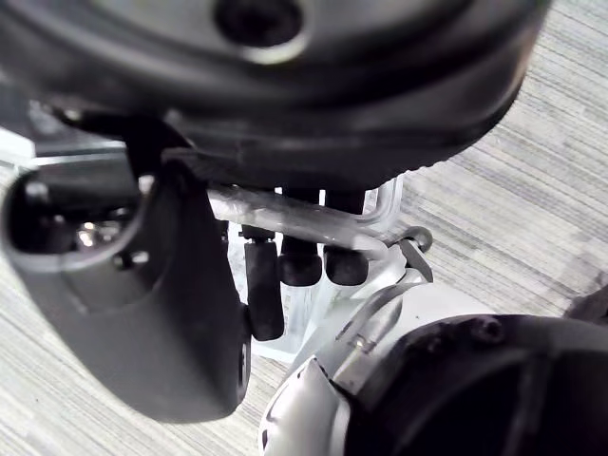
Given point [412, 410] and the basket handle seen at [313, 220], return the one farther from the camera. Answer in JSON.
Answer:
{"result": "basket handle seen at [313, 220]"}
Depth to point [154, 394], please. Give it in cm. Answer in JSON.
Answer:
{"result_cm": 6.4}
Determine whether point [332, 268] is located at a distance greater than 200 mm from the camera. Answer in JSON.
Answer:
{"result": false}
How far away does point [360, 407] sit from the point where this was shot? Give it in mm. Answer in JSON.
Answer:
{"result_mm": 75}
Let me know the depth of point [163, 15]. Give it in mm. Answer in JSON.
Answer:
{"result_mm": 36}
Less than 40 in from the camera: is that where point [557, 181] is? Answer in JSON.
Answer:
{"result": true}
